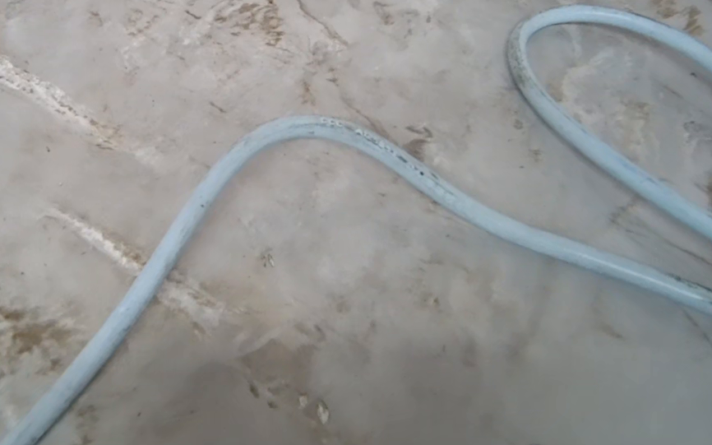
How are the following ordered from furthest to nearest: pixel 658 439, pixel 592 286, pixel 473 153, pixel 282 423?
pixel 473 153
pixel 592 286
pixel 658 439
pixel 282 423

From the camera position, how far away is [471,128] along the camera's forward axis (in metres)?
0.222

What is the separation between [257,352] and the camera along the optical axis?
16.3 cm

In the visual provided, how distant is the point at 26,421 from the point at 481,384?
126mm

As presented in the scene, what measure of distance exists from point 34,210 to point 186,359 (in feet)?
0.236

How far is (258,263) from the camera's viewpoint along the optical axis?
0.580ft

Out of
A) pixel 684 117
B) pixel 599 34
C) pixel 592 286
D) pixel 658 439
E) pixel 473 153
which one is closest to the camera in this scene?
pixel 658 439

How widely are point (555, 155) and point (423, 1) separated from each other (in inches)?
3.62

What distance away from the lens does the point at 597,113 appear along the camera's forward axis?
23.8cm

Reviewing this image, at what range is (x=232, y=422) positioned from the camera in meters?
0.152

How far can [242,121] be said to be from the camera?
0.205m

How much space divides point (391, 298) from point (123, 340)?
3.24 inches

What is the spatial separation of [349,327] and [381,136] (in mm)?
73

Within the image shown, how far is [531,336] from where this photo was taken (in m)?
0.183

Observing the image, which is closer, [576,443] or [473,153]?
[576,443]

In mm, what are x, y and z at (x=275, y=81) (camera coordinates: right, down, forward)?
(-34, -54, 219)

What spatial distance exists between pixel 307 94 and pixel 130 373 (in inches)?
4.68

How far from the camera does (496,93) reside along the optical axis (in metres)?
0.235

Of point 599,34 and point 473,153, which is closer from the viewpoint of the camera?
point 473,153

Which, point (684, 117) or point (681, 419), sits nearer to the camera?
point (681, 419)

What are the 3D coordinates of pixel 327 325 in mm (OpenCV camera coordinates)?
(-10, 28, 171)

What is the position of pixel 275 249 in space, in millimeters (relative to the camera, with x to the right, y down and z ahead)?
(-27, 8, 180)

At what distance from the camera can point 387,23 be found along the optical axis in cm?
24.9
